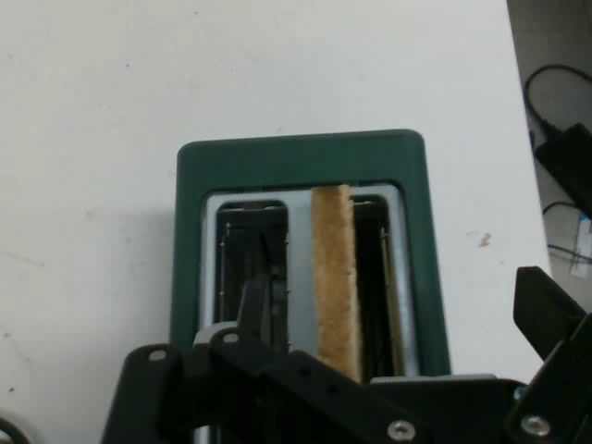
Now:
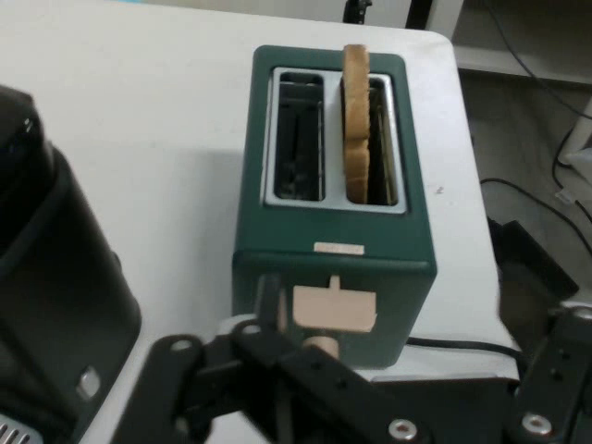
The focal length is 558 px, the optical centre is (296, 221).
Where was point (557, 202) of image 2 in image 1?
out of view
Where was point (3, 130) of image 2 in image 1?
out of view
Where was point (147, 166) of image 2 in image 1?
[86, 251]
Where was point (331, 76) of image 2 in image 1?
[299, 200]
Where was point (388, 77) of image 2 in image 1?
[392, 188]
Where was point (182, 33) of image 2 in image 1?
[114, 11]
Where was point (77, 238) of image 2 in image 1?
out of view
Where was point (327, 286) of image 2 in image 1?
out of view
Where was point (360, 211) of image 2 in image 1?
out of view
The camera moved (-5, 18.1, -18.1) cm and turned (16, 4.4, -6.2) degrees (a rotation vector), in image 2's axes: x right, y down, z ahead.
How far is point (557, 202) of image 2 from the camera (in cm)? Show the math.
In image 1: out of view, so can't triangulate
Depth ~ 136.8 cm
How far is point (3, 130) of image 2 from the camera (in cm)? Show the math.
In image 1: out of view, so can't triangulate
Depth ~ 28.0 cm
